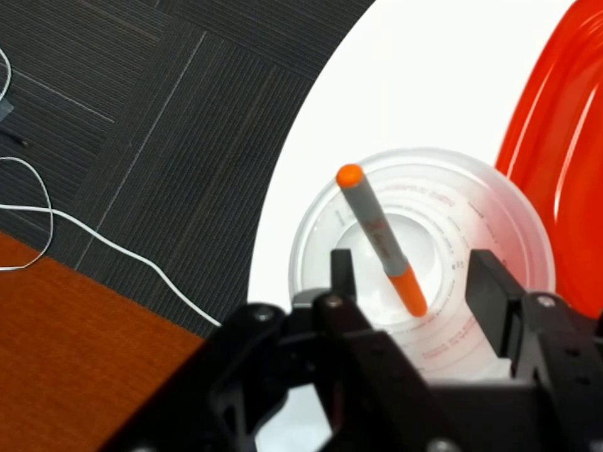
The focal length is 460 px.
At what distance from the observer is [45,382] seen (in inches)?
40.97

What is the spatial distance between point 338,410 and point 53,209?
111.5 centimetres

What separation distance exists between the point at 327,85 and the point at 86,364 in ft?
3.189

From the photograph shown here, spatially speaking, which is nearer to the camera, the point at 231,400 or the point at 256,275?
the point at 231,400

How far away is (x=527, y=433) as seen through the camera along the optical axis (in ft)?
0.265

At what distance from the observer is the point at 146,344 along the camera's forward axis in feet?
3.347

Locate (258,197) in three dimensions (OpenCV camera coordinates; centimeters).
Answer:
(-9.4, -6.3, 101.9)

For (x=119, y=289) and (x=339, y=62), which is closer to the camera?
(x=339, y=62)

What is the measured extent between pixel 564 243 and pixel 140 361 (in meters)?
0.963

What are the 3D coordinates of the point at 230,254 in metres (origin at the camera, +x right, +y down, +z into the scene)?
(-0.155, 0.062, 1.015)

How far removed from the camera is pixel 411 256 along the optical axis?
0.255 meters

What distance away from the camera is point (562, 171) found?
0.246 metres

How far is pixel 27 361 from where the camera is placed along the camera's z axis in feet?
3.439

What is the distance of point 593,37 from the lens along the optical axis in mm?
259

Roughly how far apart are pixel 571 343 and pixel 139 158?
1.060 meters

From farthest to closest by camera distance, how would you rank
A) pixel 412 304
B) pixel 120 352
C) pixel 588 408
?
pixel 120 352 > pixel 412 304 > pixel 588 408

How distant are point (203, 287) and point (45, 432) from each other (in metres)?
0.465

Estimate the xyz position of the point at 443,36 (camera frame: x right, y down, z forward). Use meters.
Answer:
(0.088, -0.117, 0.281)

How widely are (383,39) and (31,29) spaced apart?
3.626 ft

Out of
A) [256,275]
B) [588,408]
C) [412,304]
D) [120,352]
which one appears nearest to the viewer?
[588,408]

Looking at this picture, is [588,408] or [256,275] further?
[256,275]

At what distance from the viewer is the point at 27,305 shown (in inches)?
41.59

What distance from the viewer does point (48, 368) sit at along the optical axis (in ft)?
3.420
